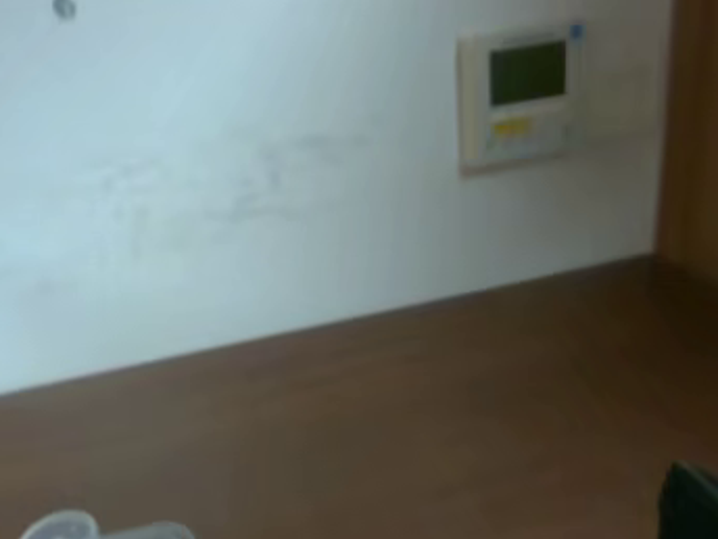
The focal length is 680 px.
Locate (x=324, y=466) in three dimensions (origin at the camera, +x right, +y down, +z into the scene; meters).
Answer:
(-0.026, 0.142, 0.489)

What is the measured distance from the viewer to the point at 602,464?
47.6cm

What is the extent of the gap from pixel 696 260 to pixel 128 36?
0.596m

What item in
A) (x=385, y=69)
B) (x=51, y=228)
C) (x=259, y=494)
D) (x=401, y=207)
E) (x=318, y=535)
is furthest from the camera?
(x=401, y=207)

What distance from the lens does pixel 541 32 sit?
65.4cm

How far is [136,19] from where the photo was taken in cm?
54.3

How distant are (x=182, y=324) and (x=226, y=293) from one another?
0.054 metres

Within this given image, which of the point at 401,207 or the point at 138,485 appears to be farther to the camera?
the point at 401,207

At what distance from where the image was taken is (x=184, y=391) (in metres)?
0.592

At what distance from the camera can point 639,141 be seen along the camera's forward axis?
2.407 feet

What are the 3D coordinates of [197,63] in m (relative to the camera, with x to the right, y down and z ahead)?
(-0.140, -0.177, 0.571)

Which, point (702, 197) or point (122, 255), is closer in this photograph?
point (122, 255)

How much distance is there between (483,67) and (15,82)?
41.7 centimetres

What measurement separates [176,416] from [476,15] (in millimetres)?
447

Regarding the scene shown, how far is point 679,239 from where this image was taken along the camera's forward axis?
0.751 m

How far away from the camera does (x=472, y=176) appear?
69.1cm

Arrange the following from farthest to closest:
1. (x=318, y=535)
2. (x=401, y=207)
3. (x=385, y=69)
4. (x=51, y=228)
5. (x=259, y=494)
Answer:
(x=401, y=207), (x=385, y=69), (x=51, y=228), (x=259, y=494), (x=318, y=535)

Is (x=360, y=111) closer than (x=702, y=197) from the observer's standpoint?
Yes

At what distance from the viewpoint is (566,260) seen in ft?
2.505

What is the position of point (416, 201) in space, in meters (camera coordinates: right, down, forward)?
(0.055, -0.067, 0.682)

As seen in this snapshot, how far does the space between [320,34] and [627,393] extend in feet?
1.273

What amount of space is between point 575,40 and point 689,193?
19.8 centimetres

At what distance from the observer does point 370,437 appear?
20.32 inches
